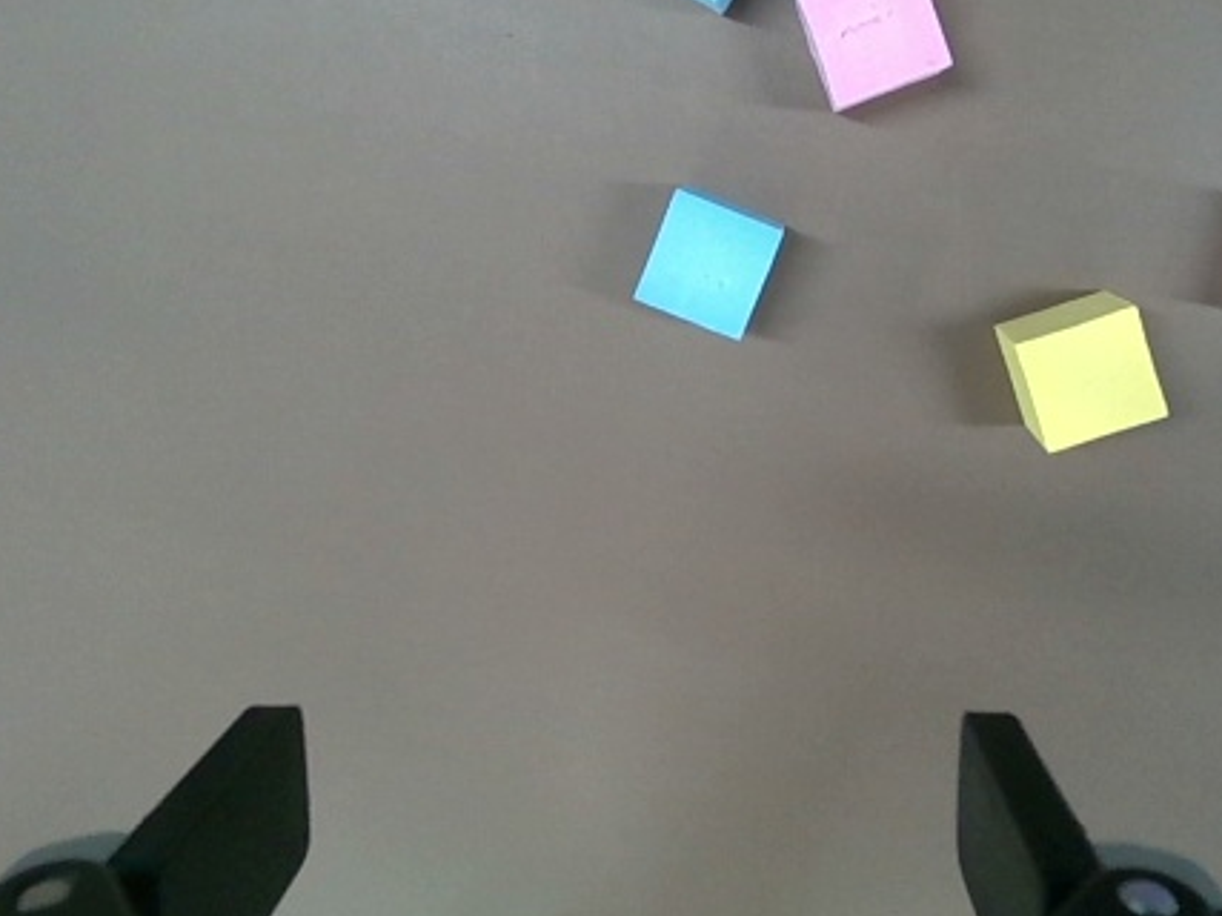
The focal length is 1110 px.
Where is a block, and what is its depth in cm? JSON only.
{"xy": [868, 12], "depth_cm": 53.8}
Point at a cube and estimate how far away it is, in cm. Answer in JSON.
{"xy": [1077, 359], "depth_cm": 55.5}
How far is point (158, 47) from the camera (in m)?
0.630
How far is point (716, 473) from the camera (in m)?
0.647
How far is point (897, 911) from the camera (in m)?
0.687
